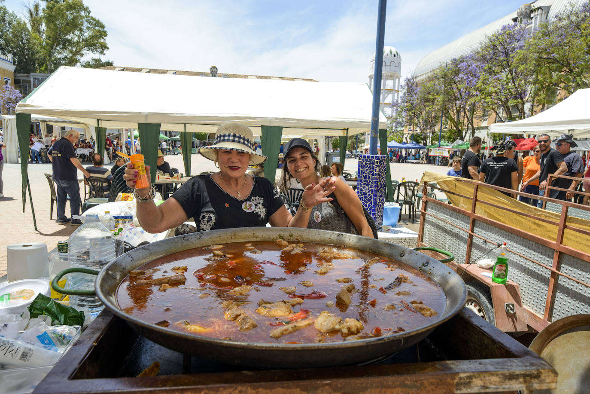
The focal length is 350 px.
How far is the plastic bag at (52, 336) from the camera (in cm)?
158.2
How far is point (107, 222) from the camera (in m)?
3.547
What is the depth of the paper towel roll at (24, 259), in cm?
246.7
